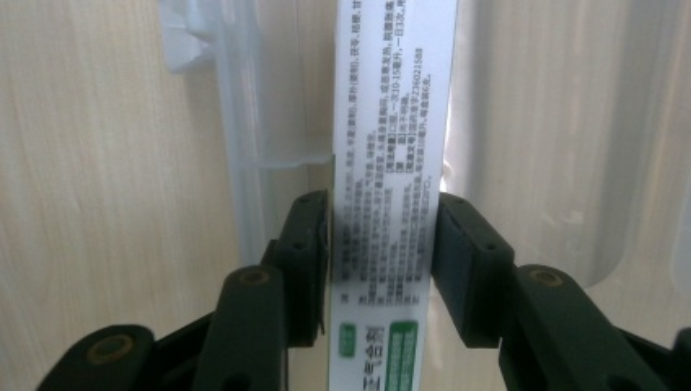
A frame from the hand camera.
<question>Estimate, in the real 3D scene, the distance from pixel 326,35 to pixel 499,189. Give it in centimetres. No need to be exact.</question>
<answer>12 cm</answer>
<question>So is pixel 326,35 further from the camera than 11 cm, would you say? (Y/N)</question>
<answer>Y</answer>
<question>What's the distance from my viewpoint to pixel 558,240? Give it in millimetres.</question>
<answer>201 mm</answer>
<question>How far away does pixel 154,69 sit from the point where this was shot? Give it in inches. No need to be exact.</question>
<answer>7 in</answer>
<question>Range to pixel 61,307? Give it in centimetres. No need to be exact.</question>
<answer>20 cm</answer>
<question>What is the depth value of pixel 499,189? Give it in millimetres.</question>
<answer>192 mm</answer>
